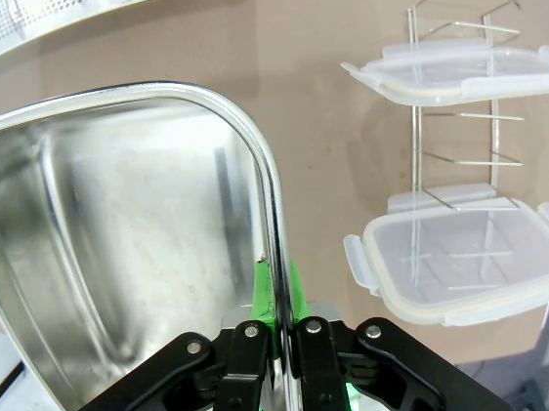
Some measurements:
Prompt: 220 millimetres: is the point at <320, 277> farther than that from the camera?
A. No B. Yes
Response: B

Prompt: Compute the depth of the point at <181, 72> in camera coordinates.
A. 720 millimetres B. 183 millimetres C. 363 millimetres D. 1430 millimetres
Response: C

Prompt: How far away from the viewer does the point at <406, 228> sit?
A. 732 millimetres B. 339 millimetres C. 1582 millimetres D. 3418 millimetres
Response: B

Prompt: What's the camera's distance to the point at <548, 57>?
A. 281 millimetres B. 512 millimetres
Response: A

